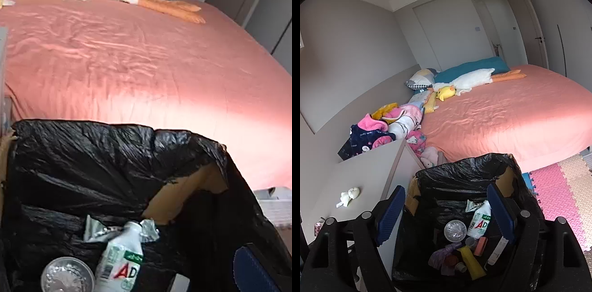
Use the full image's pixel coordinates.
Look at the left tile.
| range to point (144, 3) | 151 cm |
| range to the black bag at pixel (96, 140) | 40 cm |
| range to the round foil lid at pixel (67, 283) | 39 cm |
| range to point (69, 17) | 111 cm |
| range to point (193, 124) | 96 cm |
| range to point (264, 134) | 108 cm |
